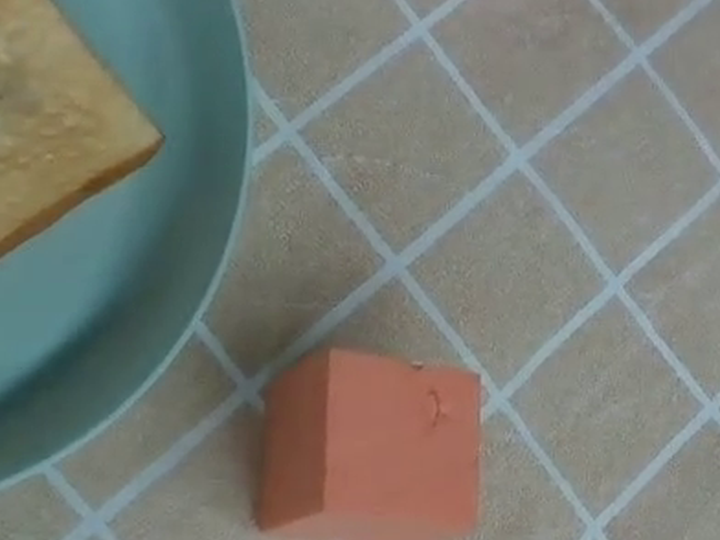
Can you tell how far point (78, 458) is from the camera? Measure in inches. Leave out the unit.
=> 13.4
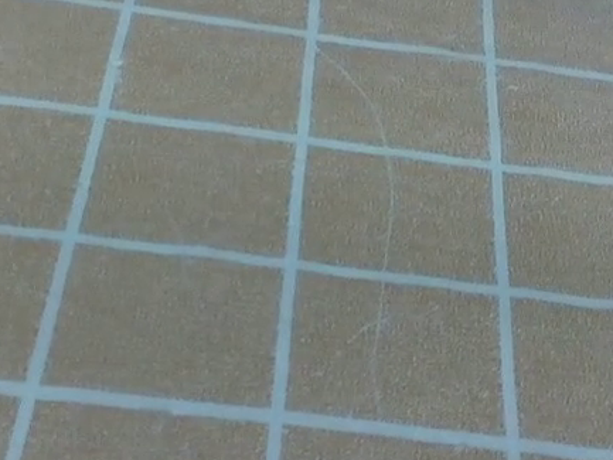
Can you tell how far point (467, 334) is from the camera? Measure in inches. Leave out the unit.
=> 10.8
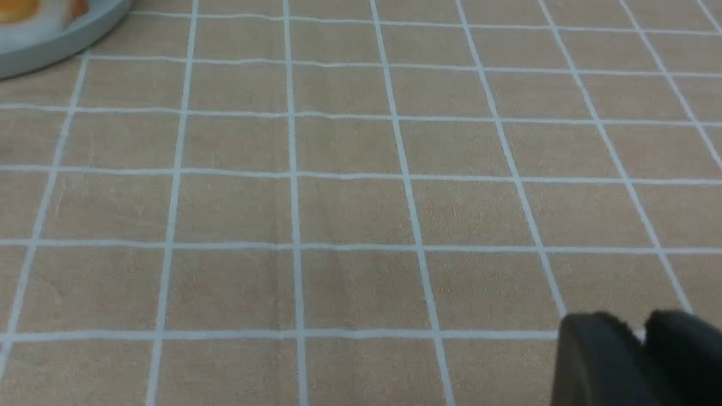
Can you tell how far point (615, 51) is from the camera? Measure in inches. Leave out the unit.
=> 16.2
